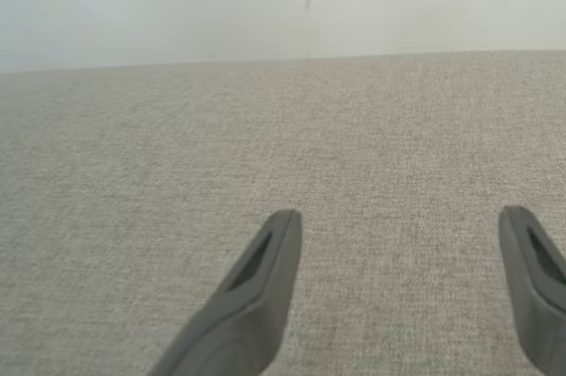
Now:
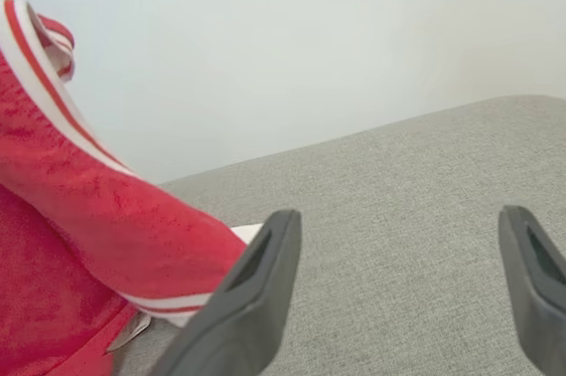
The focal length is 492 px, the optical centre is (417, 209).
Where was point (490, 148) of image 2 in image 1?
out of view
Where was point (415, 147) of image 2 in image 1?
out of view
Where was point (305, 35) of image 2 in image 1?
out of view
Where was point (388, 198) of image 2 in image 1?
out of view
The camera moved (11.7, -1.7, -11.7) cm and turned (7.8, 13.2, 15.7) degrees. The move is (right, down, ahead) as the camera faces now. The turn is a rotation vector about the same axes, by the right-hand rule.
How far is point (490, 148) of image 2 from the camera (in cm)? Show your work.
Same point in image 1: out of view, so can't triangulate
Estimated depth: about 39.8 cm
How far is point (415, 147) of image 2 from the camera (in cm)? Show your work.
Same point in image 1: out of view, so can't triangulate
Estimated depth: about 41.6 cm
